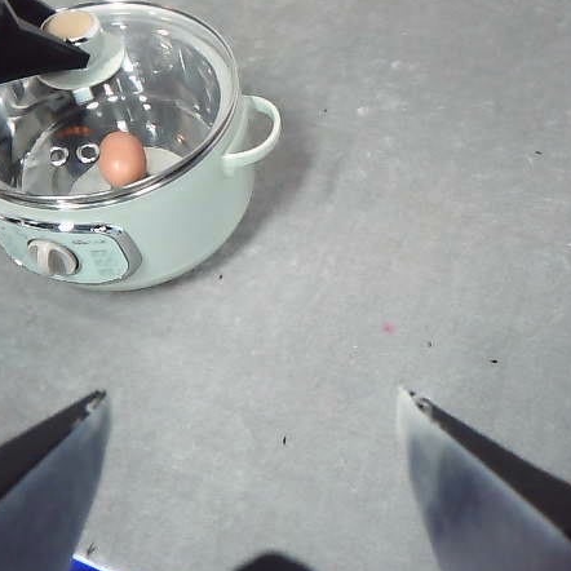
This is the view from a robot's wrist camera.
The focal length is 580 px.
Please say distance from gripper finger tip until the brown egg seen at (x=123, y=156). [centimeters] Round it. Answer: 42
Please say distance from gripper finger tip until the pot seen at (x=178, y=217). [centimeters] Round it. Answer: 34
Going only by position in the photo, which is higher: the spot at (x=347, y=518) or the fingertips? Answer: the fingertips
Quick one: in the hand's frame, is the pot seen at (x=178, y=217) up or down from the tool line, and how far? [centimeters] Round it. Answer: 4 down
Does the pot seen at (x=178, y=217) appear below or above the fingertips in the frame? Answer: above
